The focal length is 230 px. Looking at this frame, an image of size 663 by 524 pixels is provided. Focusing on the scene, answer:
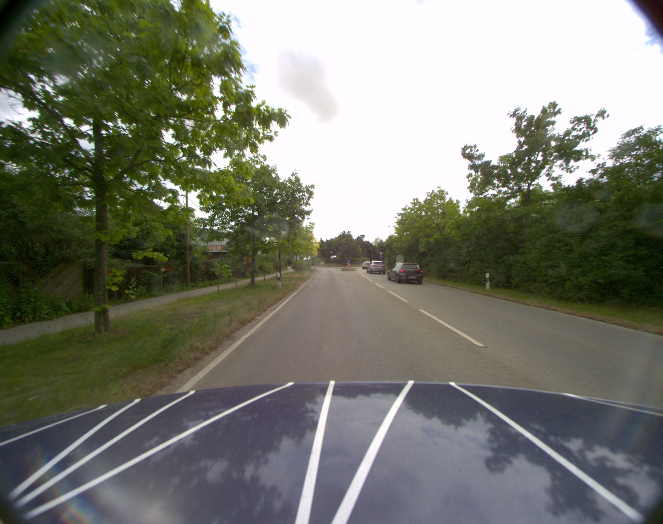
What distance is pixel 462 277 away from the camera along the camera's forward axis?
16.3 metres

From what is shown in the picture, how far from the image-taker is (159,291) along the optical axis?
13.1 metres

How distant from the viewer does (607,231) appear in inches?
298

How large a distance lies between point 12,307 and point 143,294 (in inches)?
197

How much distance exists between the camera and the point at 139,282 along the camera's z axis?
12.1 m

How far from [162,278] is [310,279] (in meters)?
11.3

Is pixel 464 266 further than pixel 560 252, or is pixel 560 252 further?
pixel 464 266

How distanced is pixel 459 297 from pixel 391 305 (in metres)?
4.47

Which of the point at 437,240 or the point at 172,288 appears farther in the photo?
the point at 437,240

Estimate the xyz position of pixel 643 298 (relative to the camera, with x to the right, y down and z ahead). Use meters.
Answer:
(10.10, 1.10, 7.56)

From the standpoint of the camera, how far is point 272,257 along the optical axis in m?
43.8

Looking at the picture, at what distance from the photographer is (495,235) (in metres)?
14.4

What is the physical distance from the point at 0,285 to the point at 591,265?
747 inches

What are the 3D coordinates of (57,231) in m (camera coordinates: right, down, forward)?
(-8.96, -1.06, 7.57)

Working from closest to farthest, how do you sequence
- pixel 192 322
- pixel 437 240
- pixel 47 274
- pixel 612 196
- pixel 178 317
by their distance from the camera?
pixel 192 322 < pixel 178 317 < pixel 47 274 < pixel 612 196 < pixel 437 240

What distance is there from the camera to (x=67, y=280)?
29.4 ft

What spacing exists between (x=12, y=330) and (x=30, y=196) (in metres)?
5.97

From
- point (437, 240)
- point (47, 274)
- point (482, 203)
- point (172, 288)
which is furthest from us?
point (437, 240)

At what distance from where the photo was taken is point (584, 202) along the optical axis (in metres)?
9.27

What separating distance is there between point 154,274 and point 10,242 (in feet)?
20.4

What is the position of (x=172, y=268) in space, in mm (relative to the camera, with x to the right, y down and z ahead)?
(-9984, 254, 14509)

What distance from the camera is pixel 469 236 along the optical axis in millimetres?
13419

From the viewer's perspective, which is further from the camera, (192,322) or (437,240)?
(437,240)
